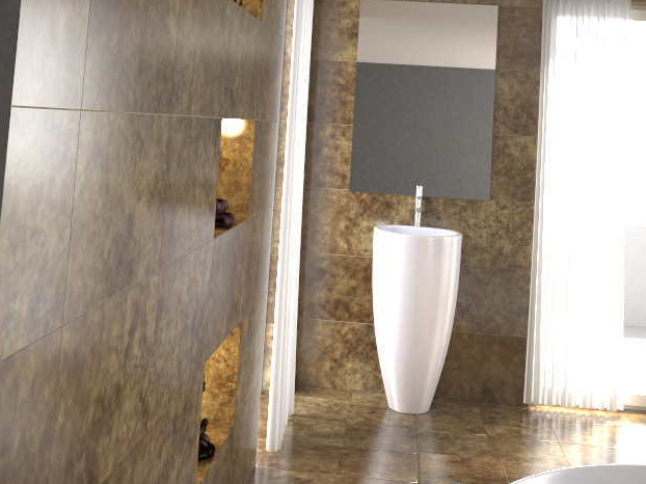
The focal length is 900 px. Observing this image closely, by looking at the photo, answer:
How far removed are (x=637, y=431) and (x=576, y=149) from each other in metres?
1.42

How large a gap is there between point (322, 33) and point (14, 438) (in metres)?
3.84

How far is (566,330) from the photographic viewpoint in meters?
4.97

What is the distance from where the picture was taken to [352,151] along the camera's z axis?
5003mm

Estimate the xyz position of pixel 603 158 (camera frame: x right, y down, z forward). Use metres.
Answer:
(1.51, -0.45, 4.87)

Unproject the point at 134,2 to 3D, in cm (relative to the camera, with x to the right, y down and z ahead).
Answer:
(-37, -47, 172)

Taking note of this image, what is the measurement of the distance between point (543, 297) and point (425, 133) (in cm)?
107

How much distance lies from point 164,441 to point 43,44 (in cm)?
130

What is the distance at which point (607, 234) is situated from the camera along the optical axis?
4.90 m

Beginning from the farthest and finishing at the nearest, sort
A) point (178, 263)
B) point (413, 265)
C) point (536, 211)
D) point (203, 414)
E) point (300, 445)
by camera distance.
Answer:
1. point (536, 211)
2. point (413, 265)
3. point (300, 445)
4. point (203, 414)
5. point (178, 263)

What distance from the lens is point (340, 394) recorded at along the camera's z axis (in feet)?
16.7

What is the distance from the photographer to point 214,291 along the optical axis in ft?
9.18

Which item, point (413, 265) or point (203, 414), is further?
point (413, 265)

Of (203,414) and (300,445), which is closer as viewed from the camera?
(203,414)

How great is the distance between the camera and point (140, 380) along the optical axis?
2.08 m

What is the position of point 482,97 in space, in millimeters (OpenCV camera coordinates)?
(880, -787, 4903)

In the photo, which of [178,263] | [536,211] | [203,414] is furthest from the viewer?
[536,211]

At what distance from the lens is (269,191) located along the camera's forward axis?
375 cm

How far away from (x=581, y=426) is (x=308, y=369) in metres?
1.43

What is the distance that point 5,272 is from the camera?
1.30m

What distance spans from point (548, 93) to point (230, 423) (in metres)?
2.58

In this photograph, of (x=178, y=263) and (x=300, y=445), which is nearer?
(x=178, y=263)

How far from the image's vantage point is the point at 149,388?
7.08 feet
